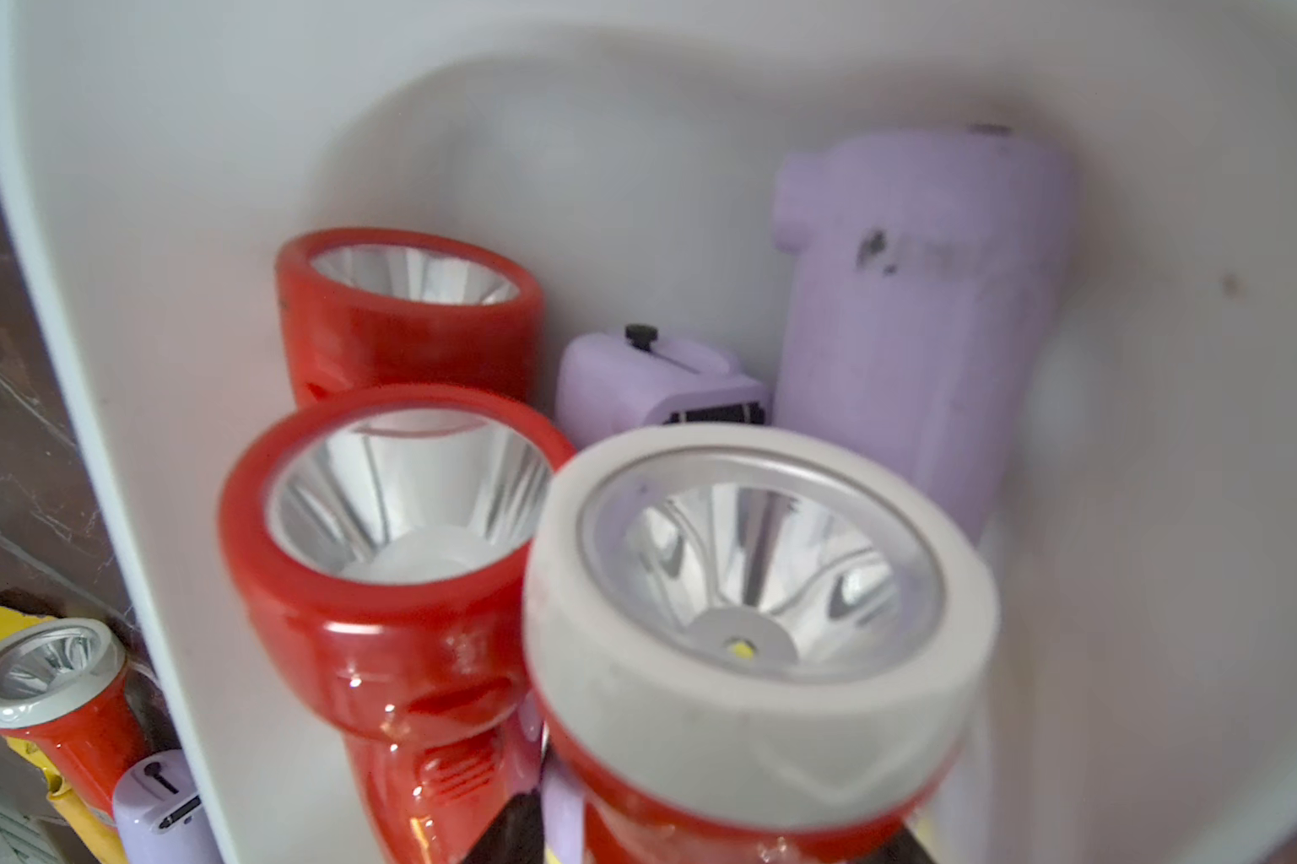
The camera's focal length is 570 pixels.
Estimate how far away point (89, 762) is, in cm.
27.1
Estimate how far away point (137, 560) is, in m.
0.103
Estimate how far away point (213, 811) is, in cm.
14.0
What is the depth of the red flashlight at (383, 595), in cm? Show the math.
Actual span ≈ 6.8 cm
Edges: (362, 796), (406, 386)
Apparent span = √((406 - 362)² + (796 - 386)²) = 412 px
Distance = focal length × actual span / apparent span = 570 × 6.8 / 412 = 9.4 cm
